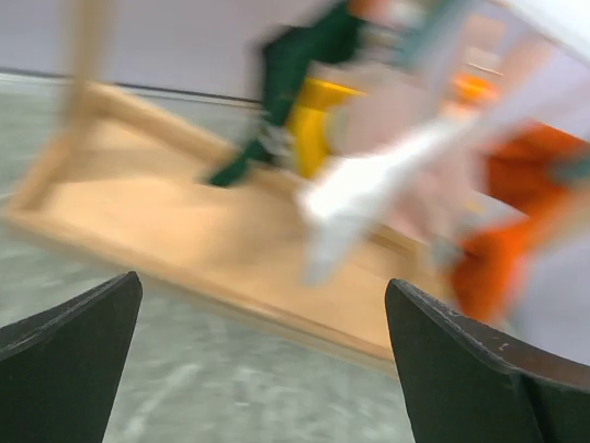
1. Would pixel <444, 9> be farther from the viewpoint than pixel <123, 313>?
yes
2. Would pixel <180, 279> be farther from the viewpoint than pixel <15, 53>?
no
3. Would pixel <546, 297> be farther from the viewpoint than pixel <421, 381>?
yes
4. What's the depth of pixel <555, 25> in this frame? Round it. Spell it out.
twenty-four centimetres
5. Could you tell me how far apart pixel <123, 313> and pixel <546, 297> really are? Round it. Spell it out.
eighty-nine centimetres
